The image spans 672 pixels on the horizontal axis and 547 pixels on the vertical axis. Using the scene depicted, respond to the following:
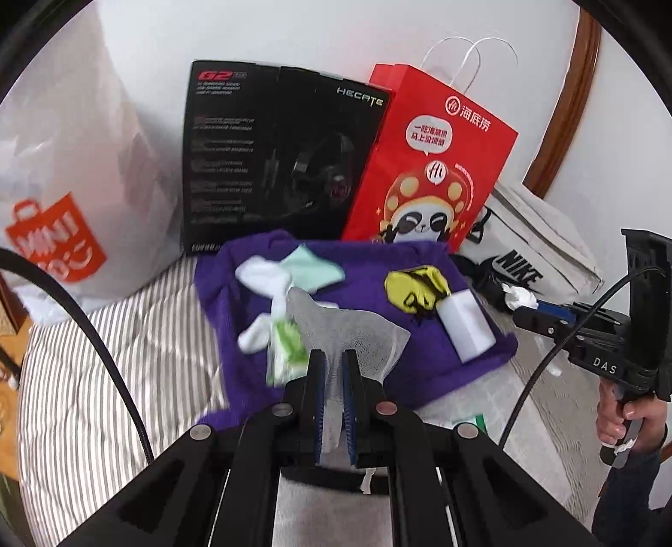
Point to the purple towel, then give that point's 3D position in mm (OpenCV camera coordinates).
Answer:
[426, 365], at (101, 102, 269)

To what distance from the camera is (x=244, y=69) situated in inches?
6.93

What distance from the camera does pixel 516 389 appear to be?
0.899 feet

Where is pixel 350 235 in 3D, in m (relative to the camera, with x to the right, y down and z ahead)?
(0.020, -0.053, 0.362)

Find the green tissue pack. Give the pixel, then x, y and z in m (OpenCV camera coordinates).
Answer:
(289, 352), at (-0.040, 0.067, 0.214)

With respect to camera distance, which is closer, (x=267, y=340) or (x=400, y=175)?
(x=267, y=340)

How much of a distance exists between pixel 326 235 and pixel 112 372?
0.295 metres

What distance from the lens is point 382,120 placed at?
26.3 cm

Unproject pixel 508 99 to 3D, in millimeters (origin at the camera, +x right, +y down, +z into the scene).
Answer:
(362, -371, 374)

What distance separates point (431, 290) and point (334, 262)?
134 millimetres

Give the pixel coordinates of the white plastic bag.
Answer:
[78, 134]

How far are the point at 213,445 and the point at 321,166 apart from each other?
0.914ft

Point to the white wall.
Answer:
(335, 30)

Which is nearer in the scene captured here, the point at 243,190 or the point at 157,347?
the point at 157,347

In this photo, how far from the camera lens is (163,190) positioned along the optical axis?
9.14 inches

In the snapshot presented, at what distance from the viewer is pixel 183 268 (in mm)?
283

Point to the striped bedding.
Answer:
(71,386)

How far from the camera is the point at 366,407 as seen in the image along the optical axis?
77 millimetres

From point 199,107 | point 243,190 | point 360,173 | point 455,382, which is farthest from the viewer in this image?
point 360,173

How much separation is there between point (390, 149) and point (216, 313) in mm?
263

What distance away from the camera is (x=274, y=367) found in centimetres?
20.9

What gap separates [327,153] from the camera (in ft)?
0.887
